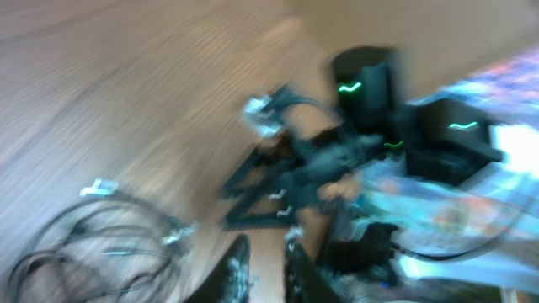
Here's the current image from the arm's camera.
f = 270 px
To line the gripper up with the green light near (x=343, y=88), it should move 2.7 inches to the right and 0.5 inches up.
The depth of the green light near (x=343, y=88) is 10.3 inches.
